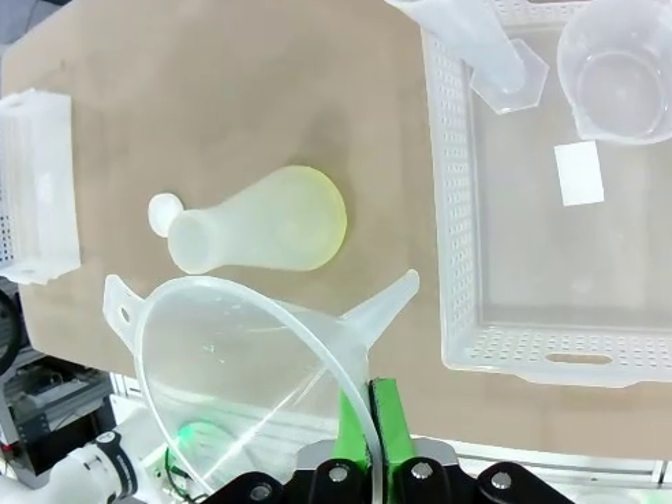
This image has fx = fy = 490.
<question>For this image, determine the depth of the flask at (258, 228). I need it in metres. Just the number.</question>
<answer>0.383</answer>
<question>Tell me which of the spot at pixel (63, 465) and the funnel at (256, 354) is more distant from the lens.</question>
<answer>spot at pixel (63, 465)</answer>
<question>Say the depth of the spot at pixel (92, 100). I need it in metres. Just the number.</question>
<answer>0.632</answer>
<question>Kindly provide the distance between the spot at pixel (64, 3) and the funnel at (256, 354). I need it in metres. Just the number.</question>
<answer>2.453</answer>
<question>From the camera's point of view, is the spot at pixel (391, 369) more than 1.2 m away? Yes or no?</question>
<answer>No.</answer>
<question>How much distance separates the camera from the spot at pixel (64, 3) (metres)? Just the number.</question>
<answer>1.890</answer>
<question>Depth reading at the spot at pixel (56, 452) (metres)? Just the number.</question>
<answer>2.151</answer>
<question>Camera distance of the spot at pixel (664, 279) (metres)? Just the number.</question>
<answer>0.351</answer>
